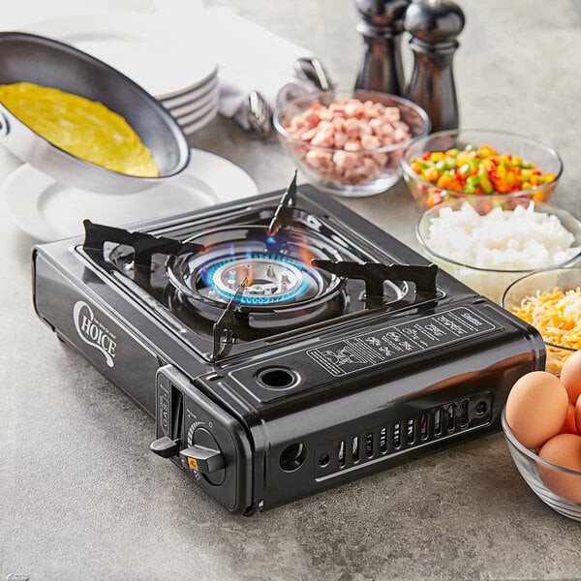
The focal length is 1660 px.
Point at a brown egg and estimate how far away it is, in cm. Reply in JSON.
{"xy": [536, 408], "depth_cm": 116.5}
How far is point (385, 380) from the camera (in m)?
1.207
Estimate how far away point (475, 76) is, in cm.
192.9
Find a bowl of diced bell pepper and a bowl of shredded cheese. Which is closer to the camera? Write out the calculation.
Bowl of diced bell pepper: pixel (479, 166), depth ≈ 156.4 cm
Bowl of shredded cheese: pixel (550, 310), depth ≈ 132.1 cm
Compare the depths: 132.1 < 156.4
Answer: bowl of shredded cheese
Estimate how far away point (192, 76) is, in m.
1.682
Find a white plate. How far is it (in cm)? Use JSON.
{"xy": [141, 46], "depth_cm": 179.3}
